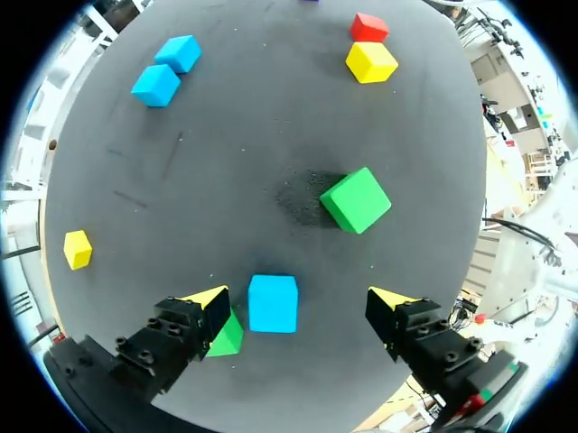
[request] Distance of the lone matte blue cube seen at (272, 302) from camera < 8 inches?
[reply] yes
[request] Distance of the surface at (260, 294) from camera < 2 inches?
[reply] no
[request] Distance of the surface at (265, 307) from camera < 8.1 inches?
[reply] yes
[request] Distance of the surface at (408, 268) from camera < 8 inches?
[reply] yes
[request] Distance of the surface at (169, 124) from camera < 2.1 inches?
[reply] no
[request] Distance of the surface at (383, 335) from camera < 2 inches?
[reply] no
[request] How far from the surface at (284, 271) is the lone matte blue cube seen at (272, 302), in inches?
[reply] approximately 1.3 inches
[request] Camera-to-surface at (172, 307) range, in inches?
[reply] approximately 2.5 inches
